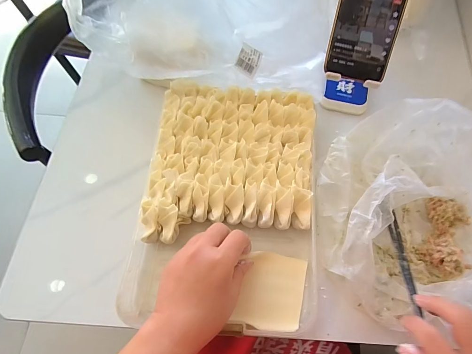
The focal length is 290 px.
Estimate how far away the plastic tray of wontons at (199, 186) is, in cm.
34.4
